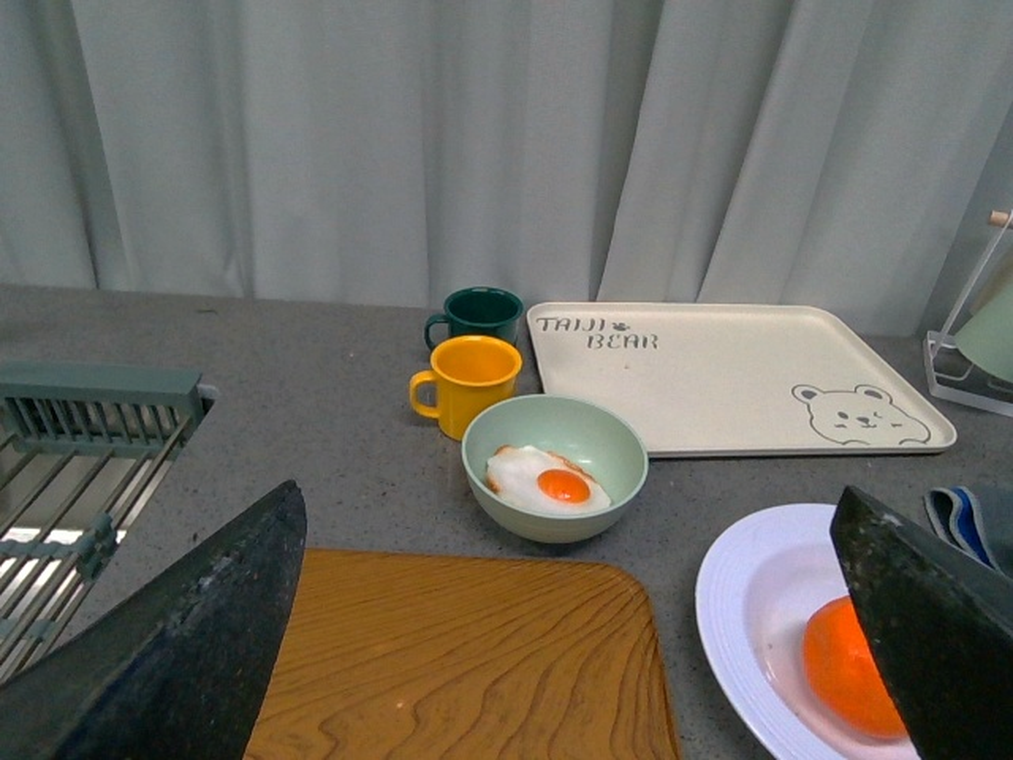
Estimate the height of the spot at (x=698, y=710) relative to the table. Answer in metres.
0.000 m
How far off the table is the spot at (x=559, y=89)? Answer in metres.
0.252 m
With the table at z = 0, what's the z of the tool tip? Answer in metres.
0.271 m
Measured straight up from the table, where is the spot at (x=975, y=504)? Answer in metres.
0.021 m
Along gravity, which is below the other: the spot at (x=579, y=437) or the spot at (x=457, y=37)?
the spot at (x=579, y=437)
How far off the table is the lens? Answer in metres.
0.341 m
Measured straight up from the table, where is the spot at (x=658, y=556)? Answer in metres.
0.000 m
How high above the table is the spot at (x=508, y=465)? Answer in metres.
0.030 m
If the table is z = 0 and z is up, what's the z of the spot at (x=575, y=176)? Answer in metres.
0.170 m
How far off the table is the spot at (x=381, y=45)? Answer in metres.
0.280 m
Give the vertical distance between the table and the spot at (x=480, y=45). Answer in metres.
0.285 m
